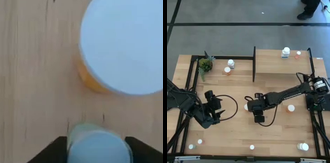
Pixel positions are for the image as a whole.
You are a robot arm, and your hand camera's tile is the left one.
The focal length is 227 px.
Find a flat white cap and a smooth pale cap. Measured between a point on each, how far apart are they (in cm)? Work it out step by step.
Flat white cap: at (138, 39), depth ≈ 8.6 cm
Smooth pale cap: at (98, 161), depth ≈ 8.9 cm
Offset across the image ≈ 4.9 cm
Depth offset = 8.9 − 8.6 = 0.3 cm
Distance = √(offset across the image² + depth offset²) = √(4.9² + 0.3²) = 4.9 cm
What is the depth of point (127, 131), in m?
0.154
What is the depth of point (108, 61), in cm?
8.6
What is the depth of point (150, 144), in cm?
15.5
